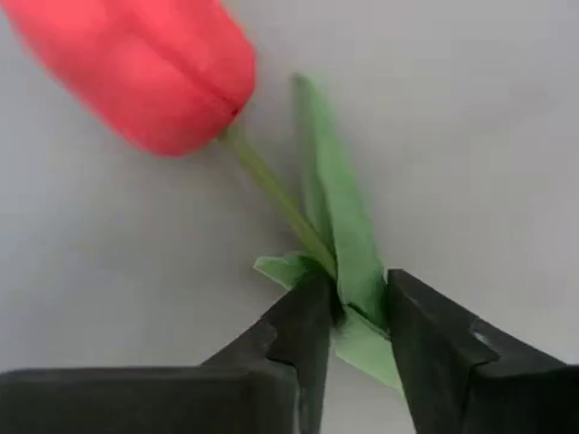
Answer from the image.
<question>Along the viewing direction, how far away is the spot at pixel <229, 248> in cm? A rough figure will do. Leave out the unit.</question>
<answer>10</answer>
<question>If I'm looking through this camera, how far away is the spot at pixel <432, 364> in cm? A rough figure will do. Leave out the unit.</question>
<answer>7</answer>
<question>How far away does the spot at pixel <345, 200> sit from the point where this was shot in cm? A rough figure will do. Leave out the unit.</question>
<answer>10</answer>
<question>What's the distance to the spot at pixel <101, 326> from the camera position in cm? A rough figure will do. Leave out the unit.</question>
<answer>10</answer>
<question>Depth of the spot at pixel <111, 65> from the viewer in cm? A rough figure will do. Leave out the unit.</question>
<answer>8</answer>
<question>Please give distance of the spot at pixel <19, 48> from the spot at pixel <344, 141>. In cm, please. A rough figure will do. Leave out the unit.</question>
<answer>8</answer>
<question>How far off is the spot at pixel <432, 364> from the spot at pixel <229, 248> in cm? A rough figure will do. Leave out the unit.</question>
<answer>6</answer>
